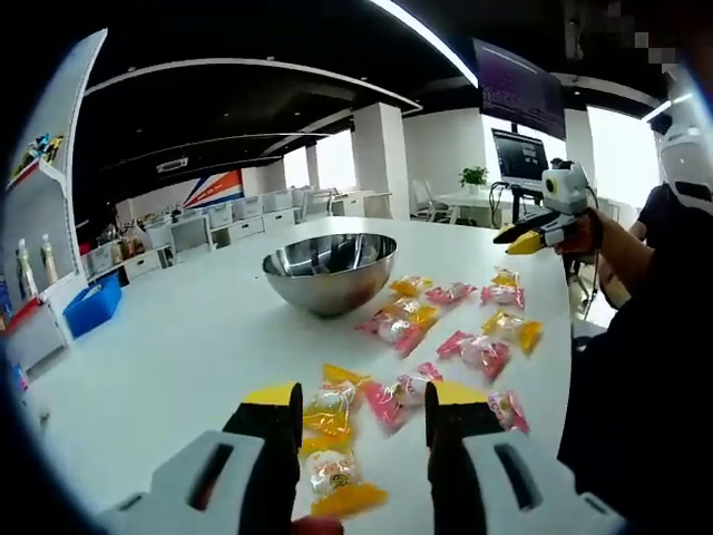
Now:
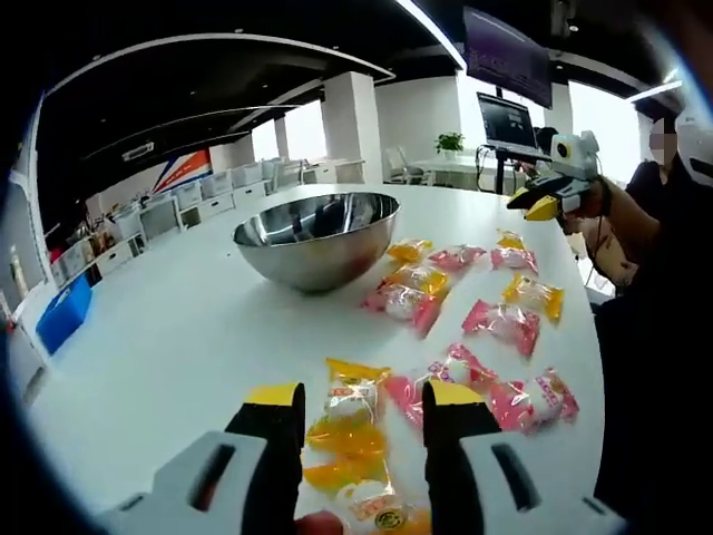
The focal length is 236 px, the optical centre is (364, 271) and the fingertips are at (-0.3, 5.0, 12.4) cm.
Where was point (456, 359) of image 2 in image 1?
[422, 375]
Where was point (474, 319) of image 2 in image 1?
[449, 346]
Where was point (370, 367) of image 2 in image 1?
[355, 374]
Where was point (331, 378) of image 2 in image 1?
[323, 378]
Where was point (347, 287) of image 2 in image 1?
[351, 313]
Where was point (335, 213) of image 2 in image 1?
[347, 251]
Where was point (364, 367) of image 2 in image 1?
[350, 373]
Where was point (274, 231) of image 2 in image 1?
[296, 263]
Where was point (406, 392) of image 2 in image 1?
[378, 394]
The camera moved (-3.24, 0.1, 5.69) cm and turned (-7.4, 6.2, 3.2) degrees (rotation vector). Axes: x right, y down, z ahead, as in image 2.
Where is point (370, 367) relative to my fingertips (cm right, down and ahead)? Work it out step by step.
Match in image 1: (355, 374)
Lens distortion: small
With the camera's turn undone = (355, 374) rotated by (7.4, -6.2, -3.2) degrees = (335, 341)
Disparity in x = 335 - 370 = -35 px
Pixels from centre = 335 - 364 = -29 px
Depth = (focal length * move right - pixels from centre * move ahead) / disparity = (236 * (-3.24) - (-29) * 5.69) / (-35) = (-764.64 - (-165.01)) / (-35) = -599.63 / (-35) = 17.1 cm
Right of the camera: about 0.5 cm
Down from the camera: about 7.4 cm
Offset = (right, down, depth) - fingertips = (0.5, 7.4, 17.1) - (-0.3, 5.0, 12.4) = (0.8, 2.4, 4.7) cm
If I closed now, would that point be between the fingertips? no
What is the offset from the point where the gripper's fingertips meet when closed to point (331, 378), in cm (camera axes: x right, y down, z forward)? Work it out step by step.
Match in image 1: (323, 378)
Lens distortion: too large to triangulate
Depth by eye: about 15.8 cm
Right of the camera: about -2.4 cm
Down from the camera: about 7.8 cm
Offset = (right, down, depth) - fingertips = (-2.4, 7.8, 15.8) - (-0.3, 5.0, 12.4) = (-2.1, 2.8, 3.4) cm
If I closed now, would that point be between the fingertips? no
